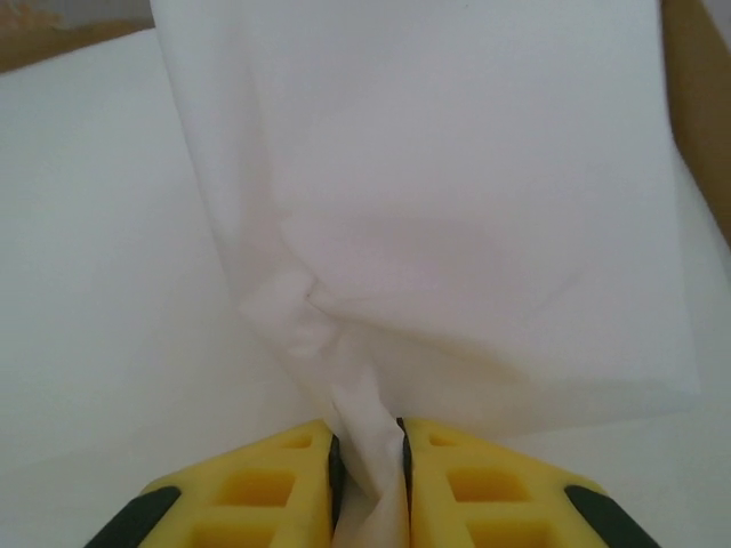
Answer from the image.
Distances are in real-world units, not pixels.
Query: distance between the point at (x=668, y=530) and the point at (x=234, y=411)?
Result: About 9.0 cm.
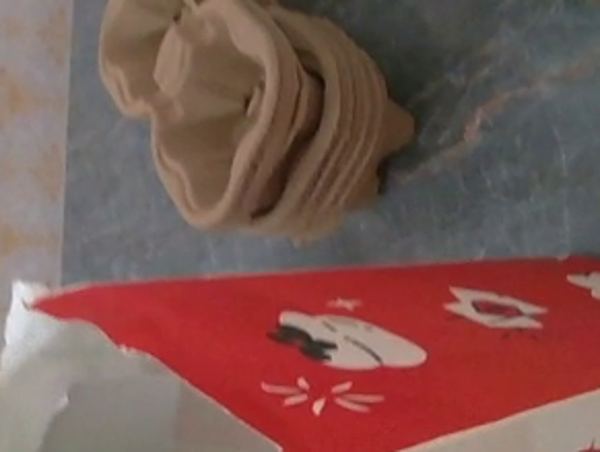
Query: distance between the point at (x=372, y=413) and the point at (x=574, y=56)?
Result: About 28.1 cm.
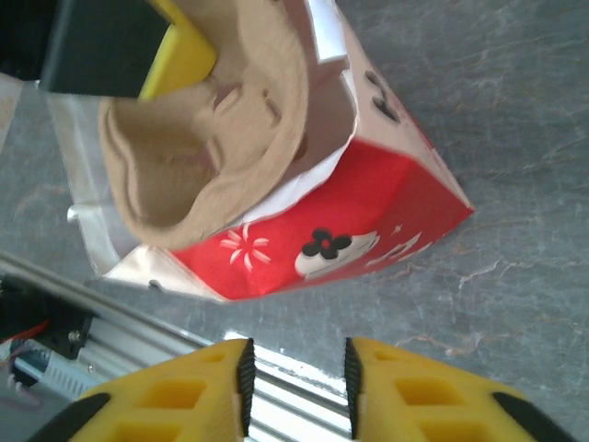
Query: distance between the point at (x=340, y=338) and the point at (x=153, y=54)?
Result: About 30.2 cm.
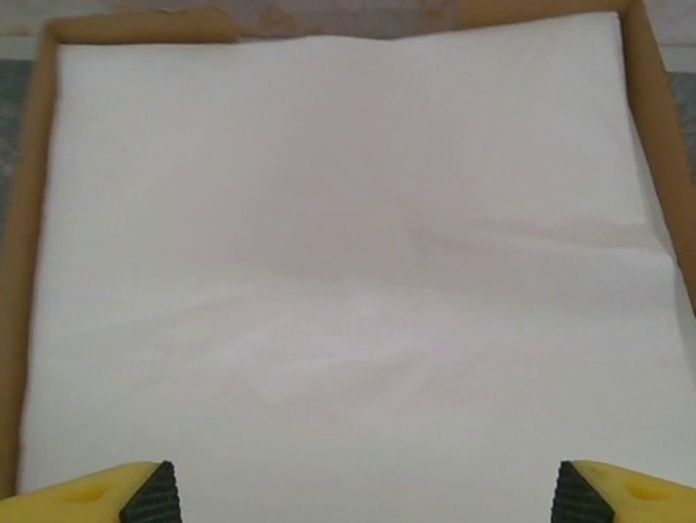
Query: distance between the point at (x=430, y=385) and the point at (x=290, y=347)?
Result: About 4.4 cm.
